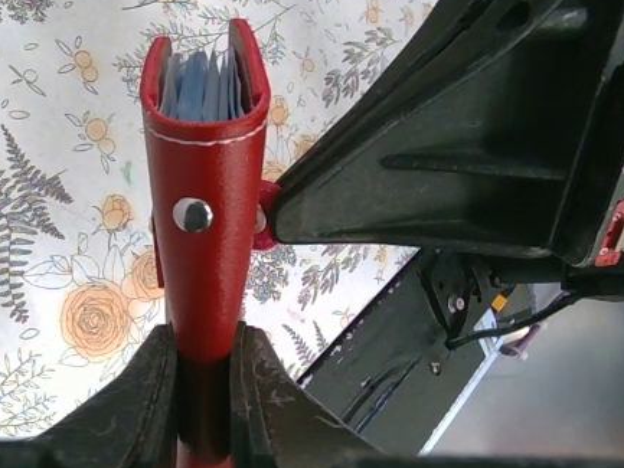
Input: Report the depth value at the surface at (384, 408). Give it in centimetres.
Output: around 45.6 cm
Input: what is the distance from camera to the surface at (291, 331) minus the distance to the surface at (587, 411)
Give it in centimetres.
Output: around -29.6 cm
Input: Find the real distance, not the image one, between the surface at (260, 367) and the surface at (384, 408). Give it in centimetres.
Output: around 36.6 cm
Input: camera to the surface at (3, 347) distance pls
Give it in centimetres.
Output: around 26.8 cm
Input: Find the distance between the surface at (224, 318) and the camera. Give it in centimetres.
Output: around 11.6 cm
